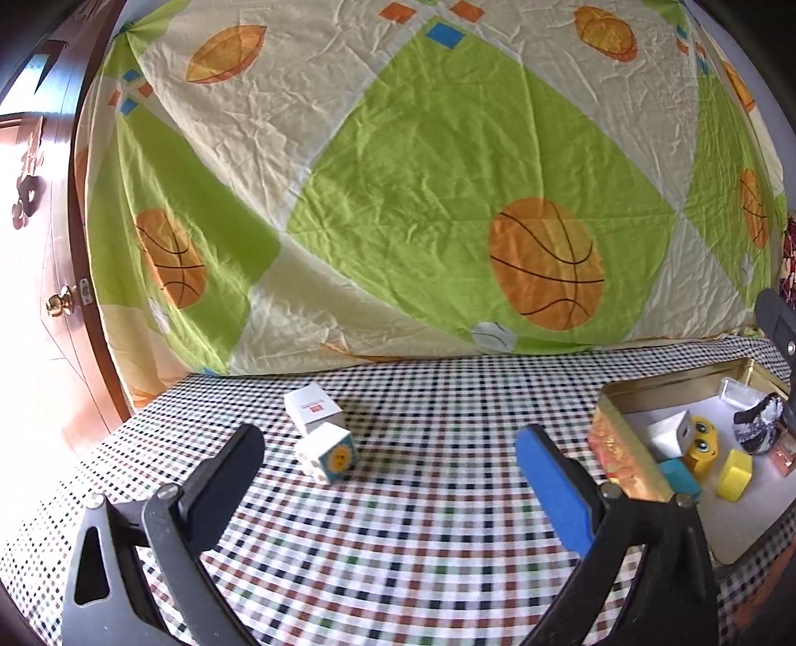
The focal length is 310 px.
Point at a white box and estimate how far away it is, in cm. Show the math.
Position in the image: (312, 408)
Opposite edges: (290, 417), (328, 395)
Apparent size = sqrt((328 - 290)^2 + (417 - 395)^2) = 44 px
True size: about 4.5 cm
Depth = focal length * true size / apparent size = 310 * 4.5 / 44 = 31.7 cm
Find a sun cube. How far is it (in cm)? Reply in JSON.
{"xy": [329, 452], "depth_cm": 21.9}
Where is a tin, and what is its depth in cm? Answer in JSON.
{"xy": [617, 452], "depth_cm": 16.4}
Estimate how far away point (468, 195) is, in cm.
29.5
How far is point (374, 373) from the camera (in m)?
0.40
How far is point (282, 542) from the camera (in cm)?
16.7
